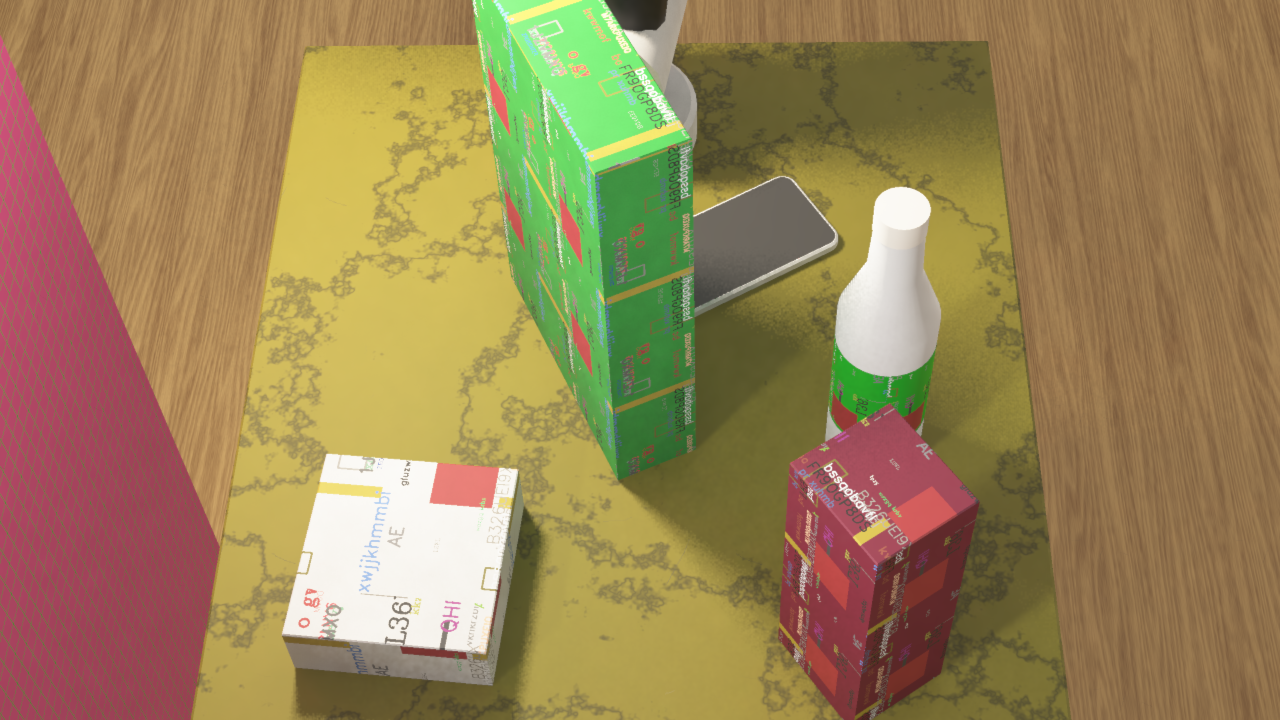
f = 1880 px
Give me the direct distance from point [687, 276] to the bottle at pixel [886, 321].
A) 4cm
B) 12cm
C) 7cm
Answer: B
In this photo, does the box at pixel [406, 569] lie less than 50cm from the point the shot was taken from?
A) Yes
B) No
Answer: B
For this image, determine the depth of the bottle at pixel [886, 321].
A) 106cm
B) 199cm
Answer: A
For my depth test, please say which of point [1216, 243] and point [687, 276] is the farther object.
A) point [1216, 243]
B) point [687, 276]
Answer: A
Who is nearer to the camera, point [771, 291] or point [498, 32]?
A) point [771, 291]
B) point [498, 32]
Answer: B
